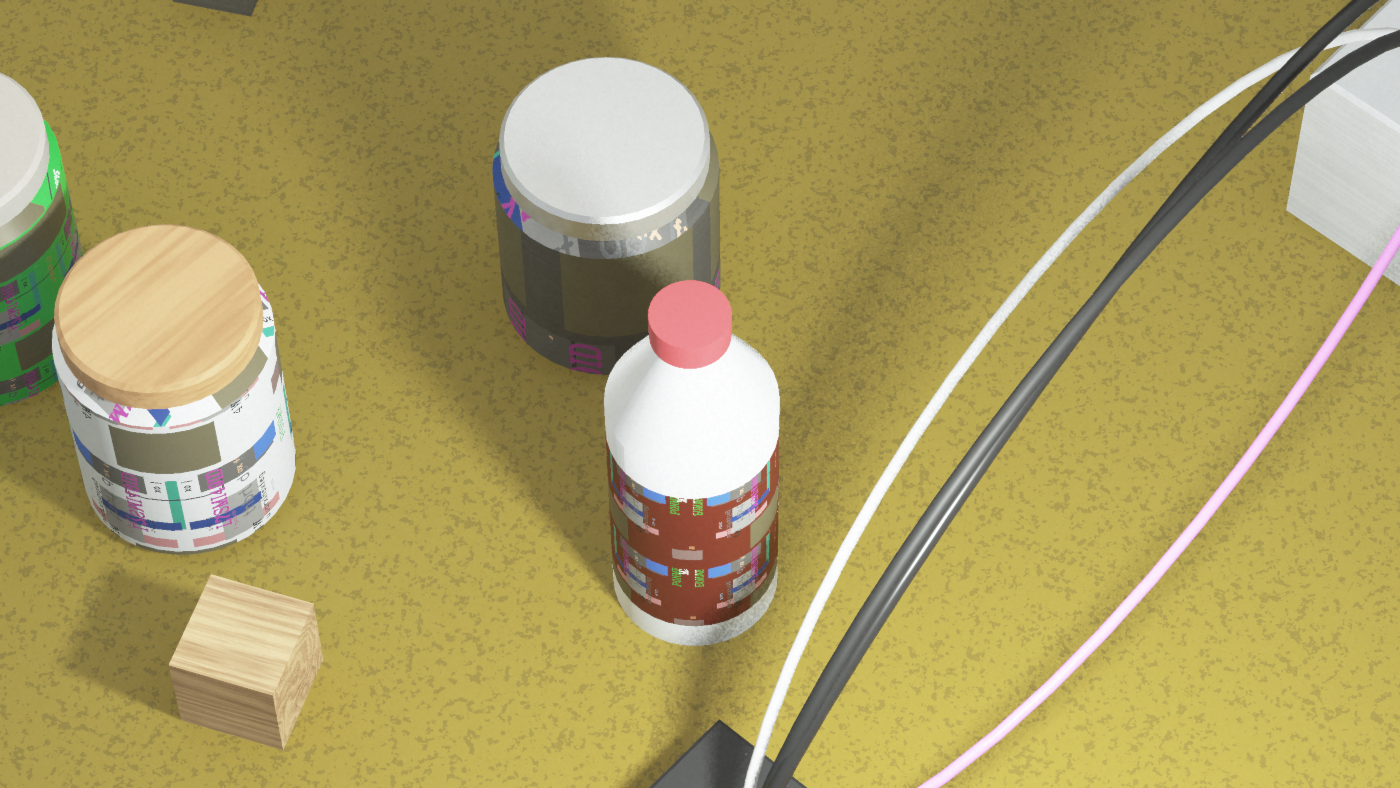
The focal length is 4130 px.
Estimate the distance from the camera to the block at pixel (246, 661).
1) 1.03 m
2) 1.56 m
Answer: 2
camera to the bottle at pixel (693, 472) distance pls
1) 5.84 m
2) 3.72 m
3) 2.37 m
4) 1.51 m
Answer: 4
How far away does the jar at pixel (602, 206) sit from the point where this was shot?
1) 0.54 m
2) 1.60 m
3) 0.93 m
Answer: 2
